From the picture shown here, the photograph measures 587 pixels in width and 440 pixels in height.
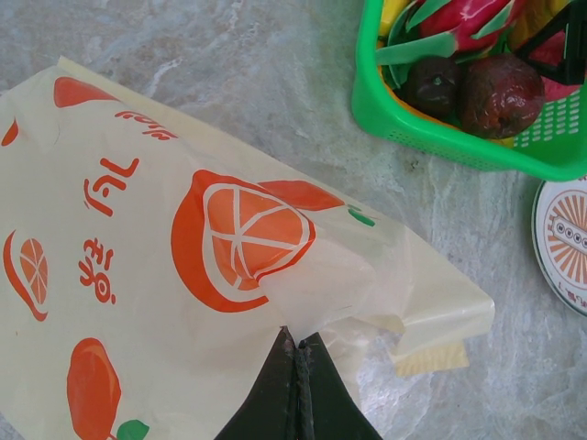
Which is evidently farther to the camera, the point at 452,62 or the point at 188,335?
the point at 452,62

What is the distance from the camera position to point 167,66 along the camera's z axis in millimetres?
339

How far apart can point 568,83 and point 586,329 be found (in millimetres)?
300

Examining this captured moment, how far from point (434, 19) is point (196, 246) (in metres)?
0.342

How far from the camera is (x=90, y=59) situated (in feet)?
1.045

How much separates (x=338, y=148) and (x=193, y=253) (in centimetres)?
26.3

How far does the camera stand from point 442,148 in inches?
14.07

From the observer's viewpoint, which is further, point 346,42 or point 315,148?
point 346,42

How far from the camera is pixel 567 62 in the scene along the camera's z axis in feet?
0.984

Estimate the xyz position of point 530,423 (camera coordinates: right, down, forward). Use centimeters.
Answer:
(26.0, 22.0, 38.8)

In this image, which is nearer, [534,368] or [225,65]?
[225,65]

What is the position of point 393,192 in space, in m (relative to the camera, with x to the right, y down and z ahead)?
(0.109, -0.031, 0.385)

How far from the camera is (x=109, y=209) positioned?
16.8 centimetres

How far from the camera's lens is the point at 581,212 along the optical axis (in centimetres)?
44.9

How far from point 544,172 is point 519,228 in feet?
0.409

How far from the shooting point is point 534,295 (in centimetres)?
41.5

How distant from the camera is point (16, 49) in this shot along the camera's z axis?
305 millimetres

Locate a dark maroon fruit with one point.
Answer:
(500, 92)
